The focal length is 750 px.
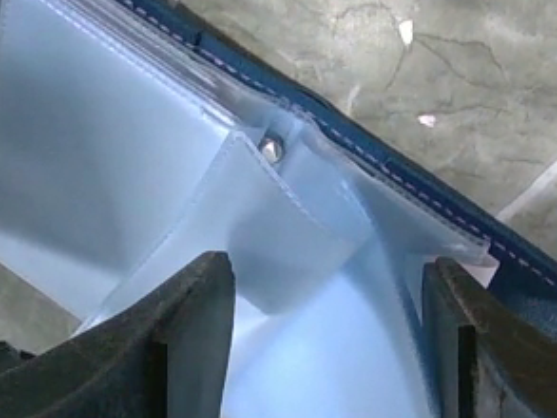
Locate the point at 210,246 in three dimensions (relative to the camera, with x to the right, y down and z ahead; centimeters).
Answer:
(-1.4, 0.8, 15.7)

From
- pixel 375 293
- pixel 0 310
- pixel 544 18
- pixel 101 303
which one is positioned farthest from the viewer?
pixel 0 310

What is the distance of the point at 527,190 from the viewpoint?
0.14m

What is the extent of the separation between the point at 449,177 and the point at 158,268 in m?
0.07

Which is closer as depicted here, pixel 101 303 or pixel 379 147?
pixel 379 147

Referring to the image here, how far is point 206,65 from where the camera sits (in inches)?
5.77

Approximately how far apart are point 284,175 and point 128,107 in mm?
36

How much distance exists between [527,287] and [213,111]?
0.231 feet

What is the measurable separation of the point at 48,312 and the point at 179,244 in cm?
9.9

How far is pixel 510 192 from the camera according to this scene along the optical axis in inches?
5.49

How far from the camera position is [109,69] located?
0.15 meters

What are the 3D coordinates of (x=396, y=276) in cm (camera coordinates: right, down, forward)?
(2.2, 1.2, 13.8)

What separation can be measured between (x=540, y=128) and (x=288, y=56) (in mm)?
50

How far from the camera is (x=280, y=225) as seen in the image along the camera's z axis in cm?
14.2

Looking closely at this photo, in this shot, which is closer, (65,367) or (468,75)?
(65,367)

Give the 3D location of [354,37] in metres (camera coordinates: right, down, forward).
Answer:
(0.014, -0.032, 0.137)

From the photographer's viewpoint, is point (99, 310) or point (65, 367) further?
point (99, 310)

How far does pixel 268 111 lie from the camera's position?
0.14 metres

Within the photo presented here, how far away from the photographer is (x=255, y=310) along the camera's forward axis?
15.9cm

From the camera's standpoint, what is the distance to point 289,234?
0.14 metres

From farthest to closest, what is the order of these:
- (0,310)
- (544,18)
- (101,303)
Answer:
(0,310) → (101,303) → (544,18)

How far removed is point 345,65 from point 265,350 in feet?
0.21

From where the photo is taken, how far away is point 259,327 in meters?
0.16
